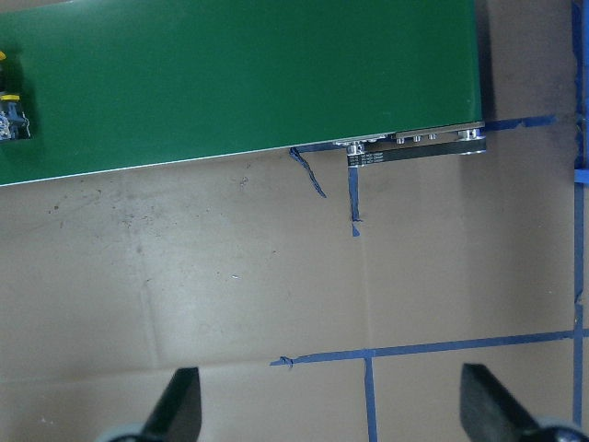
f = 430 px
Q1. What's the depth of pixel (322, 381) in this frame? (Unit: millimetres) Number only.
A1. 500

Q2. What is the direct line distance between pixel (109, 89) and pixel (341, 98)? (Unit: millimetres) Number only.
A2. 209

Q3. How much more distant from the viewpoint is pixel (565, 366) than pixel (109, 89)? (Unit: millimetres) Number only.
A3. 101

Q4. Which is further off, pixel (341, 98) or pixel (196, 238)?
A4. pixel (196, 238)

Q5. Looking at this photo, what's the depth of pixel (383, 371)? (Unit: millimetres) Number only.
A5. 496

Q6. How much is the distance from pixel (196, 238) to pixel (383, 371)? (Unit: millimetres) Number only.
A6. 264

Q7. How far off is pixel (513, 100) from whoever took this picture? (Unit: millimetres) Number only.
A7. 443

